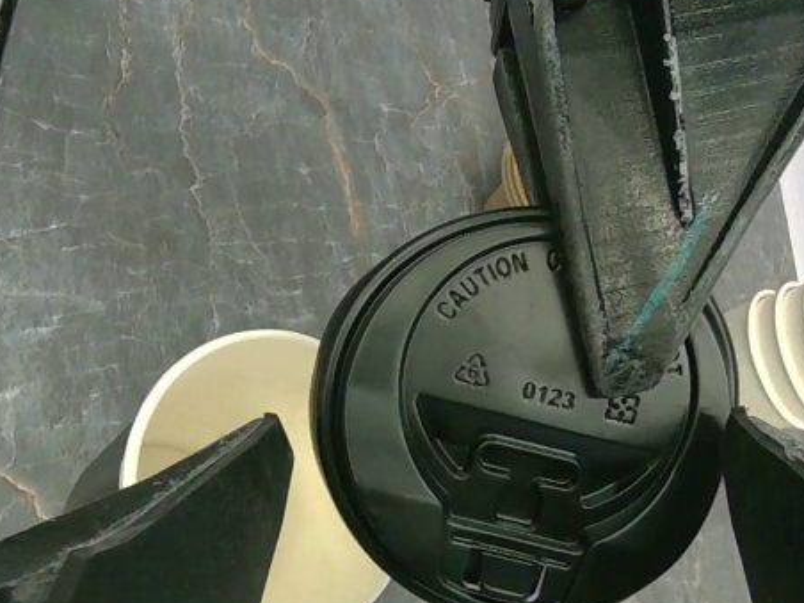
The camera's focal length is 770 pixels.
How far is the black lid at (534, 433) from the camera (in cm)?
15.1
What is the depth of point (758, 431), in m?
0.134
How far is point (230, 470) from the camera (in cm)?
11.9
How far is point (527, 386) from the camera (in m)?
0.149
